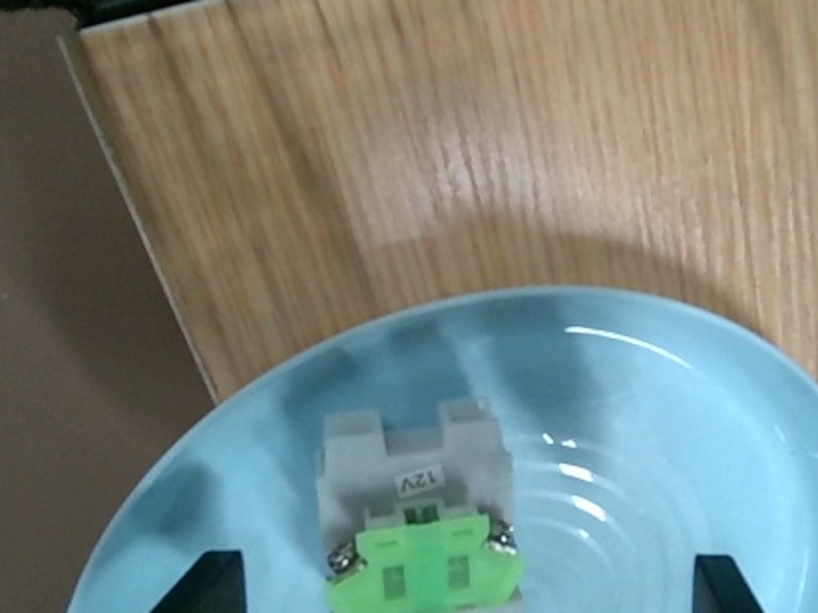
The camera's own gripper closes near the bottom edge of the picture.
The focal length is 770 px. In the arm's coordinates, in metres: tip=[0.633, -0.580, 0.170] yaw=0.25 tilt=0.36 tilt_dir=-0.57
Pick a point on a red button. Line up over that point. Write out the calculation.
Red button: pixel (418, 588)
Spot straight below the gripper: (469, 598)
Error right in the picture ≈ -0.011 m
Error up in the picture ≈ 0.016 m
Picture right, in the arm's axes = (cos(yaw), sin(yaw)) = (cos(0.25), sin(0.25)) = (0.969, 0.247)
Picture up, in the arm's axes = (-sin(yaw), cos(yaw)) = (-0.247, 0.969)
Move = error right × picture right + error up × picture up = -0.011 × (0.969, 0.247) + 0.016 × (-0.247, 0.969) = (-0.015, 0.013) m
Target = tip + move = (0.633, -0.580) + (-0.015, 0.013) = (0.618, -0.567) m
Distance to move = √((-0.015)² + 0.013²) = 0.01985 m
Already lined up (within 0.02 m)? 0.01985 < 0.02, so yes
